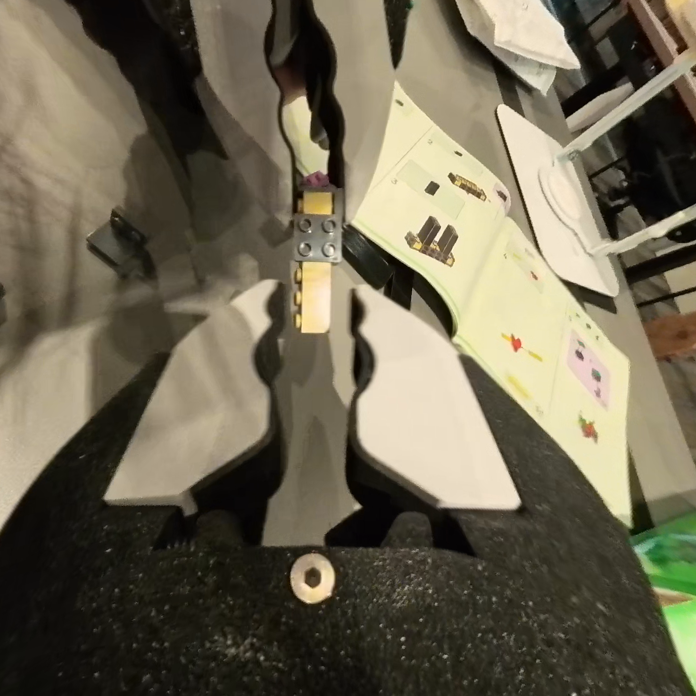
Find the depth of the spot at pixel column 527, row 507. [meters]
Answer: 0.067 m
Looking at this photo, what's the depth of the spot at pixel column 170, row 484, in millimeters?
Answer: 64 mm
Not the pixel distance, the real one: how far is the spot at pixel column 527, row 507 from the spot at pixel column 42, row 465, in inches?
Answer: 5.3 in
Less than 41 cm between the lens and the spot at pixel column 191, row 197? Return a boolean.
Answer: true
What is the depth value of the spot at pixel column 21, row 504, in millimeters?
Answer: 59 mm
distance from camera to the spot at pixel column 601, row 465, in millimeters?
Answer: 323 mm
